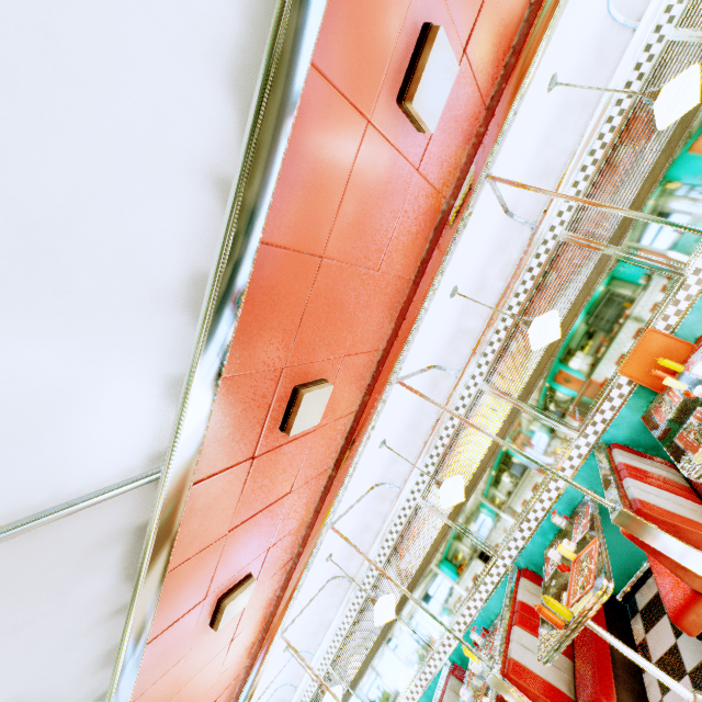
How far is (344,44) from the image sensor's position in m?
1.36

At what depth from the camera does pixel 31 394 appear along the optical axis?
948mm

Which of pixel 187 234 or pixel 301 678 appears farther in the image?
pixel 301 678

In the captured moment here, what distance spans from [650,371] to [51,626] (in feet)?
15.9

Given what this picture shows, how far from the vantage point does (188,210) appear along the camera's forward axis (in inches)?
41.6

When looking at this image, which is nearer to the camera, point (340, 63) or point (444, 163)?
point (340, 63)

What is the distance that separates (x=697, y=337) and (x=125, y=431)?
4880mm

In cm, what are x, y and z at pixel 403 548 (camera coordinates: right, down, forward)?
(80, 306, 542)

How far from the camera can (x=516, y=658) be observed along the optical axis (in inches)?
132

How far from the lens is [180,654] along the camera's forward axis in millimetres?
2754

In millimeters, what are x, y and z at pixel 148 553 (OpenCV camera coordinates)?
(-878, 878, 1522)

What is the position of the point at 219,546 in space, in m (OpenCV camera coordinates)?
(-0.91, 1.37, 2.45)

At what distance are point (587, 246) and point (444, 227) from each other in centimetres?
223

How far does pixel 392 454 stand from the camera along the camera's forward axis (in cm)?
505

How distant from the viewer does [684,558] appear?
245 cm

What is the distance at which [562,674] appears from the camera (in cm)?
330

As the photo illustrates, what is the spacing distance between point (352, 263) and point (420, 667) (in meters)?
6.51

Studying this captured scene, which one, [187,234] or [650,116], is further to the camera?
[650,116]

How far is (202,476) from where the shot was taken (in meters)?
1.93

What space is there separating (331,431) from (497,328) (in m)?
2.64

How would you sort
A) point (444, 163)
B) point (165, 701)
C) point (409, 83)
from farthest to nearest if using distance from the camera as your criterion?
point (165, 701) > point (444, 163) > point (409, 83)

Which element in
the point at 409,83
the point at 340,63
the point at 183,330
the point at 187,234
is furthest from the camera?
the point at 409,83

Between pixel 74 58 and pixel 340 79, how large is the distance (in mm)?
1008
